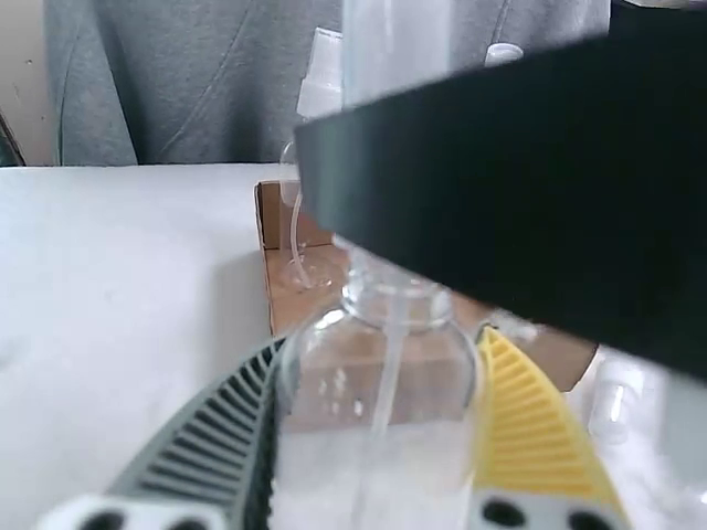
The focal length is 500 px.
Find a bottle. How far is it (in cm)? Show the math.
Pixel: (377, 381)
Opposite edges: (276, 384), (475, 392)
Size in the image = √((475 − 276)² + (392 − 384)²) = 199 px
Real size ≈ 4.3 cm
Depth = focal length × real size ÷ size in the image = 500 × 4.3 ÷ 199 = 10.8 cm
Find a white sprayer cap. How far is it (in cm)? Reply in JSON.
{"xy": [320, 93], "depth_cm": 26.9}
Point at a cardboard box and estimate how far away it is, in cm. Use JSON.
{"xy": [570, 353], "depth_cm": 25.5}
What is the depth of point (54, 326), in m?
0.33
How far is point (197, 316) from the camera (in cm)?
34.1
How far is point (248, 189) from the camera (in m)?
0.49
